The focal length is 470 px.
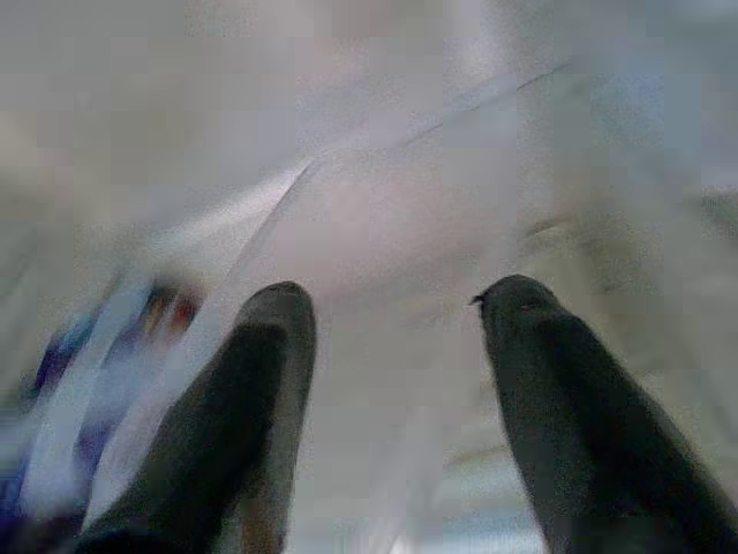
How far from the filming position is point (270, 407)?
0.204 ft

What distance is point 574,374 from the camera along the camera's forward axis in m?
0.064

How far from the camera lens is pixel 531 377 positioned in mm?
70

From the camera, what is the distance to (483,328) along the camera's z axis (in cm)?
9.8

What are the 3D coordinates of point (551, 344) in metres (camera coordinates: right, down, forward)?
(0.028, 0.011, 0.071)

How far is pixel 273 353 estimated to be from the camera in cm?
6.9

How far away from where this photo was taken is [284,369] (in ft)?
0.224

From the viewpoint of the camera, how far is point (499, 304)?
9.1 centimetres

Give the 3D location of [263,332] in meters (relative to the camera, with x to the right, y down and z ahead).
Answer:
(-0.016, 0.009, 0.073)

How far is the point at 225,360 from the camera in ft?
0.222

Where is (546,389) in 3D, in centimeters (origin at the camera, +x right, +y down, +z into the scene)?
(2.6, 1.7, 6.6)

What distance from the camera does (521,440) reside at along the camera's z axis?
0.074m
